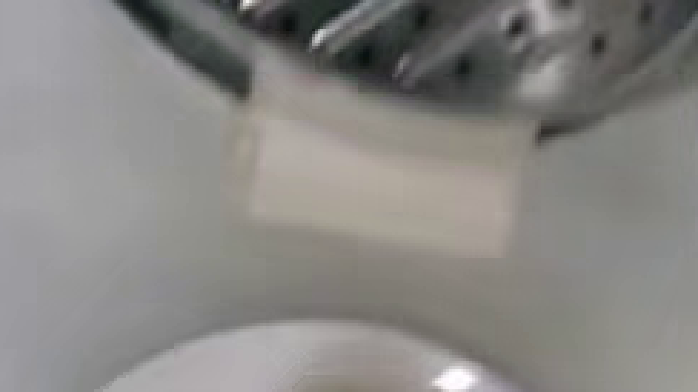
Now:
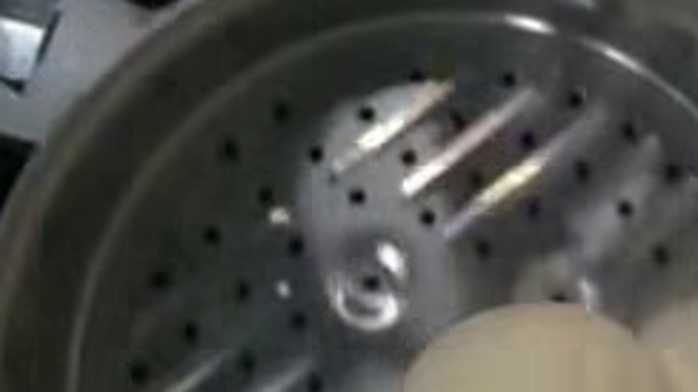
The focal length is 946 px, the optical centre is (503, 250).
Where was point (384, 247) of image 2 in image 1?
out of view
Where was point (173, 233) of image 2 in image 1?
out of view
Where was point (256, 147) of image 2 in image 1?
out of view
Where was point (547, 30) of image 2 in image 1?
out of view
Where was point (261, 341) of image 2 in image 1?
out of view
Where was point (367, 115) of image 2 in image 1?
out of view
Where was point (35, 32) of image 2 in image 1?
out of view
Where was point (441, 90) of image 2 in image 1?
out of view
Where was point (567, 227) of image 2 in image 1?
out of view
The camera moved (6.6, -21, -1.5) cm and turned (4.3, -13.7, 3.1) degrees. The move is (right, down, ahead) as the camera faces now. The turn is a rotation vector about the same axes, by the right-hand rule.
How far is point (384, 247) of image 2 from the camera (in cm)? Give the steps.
Match in image 1: out of view, so can't triangulate
Depth ≈ 36.2 cm
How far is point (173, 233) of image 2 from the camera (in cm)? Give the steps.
Match in image 1: out of view, so can't triangulate
Depth ≈ 35.8 cm
